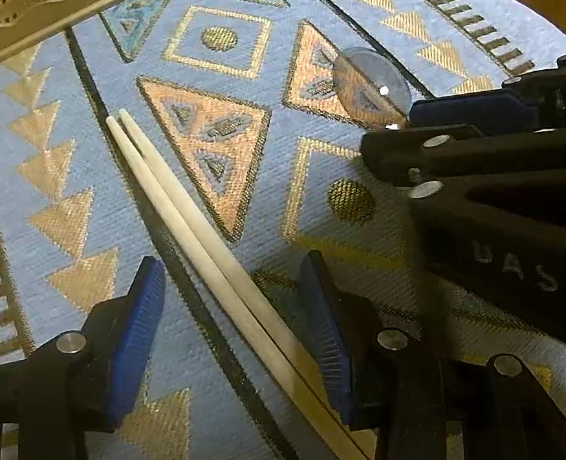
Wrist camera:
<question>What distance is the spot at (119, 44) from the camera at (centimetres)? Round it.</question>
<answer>Roughly 17 centimeters from the viewpoint.</answer>
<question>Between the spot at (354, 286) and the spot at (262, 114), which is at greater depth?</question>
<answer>The spot at (262, 114) is more distant.</answer>
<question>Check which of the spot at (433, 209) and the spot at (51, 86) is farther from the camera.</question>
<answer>The spot at (51, 86), it's more distant.</answer>
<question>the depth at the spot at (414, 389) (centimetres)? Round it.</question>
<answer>About 7 centimeters.</answer>
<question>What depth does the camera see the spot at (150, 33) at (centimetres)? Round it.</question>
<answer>It's about 17 centimeters away.</answer>
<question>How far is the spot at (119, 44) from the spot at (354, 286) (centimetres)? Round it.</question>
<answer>Around 16 centimeters, point to point.</answer>
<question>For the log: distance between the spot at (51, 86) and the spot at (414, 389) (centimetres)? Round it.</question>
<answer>Close to 19 centimeters.</answer>
